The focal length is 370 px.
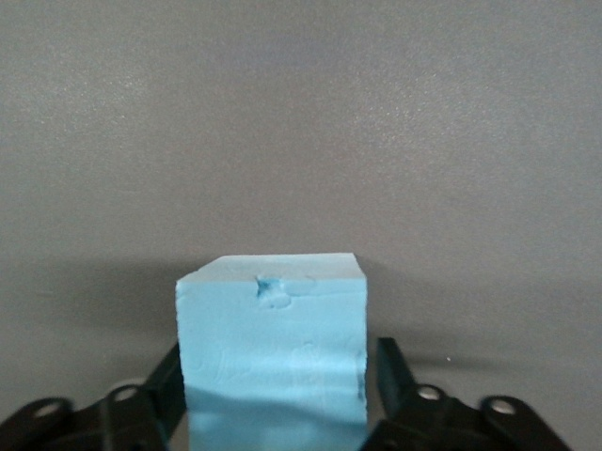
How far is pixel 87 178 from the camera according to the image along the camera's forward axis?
6.89 inches

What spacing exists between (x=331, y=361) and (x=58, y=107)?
17.2 centimetres

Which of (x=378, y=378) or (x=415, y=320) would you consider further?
(x=415, y=320)

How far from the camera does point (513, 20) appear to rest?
16.1 cm

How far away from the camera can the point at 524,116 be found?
16.4 cm

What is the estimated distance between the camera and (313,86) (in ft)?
0.548

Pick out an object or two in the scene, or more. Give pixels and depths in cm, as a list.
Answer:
- blue block (271, 343): 10.6 cm

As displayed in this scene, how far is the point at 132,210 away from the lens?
175 mm

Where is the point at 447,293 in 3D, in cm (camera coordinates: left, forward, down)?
(-6.8, 17.1, 3.2)

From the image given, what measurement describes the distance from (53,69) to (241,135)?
0.096 meters

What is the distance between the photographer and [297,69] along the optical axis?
16.7 centimetres

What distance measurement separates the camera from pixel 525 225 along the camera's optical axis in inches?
6.58

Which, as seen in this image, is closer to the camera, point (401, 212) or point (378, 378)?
point (378, 378)

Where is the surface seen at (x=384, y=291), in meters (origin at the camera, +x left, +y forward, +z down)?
(-0.038, 0.172, 0.031)

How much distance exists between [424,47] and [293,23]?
0.198 feet

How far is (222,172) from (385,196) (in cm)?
7.7

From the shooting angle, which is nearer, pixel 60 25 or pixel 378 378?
pixel 378 378

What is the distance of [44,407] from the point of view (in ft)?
0.339
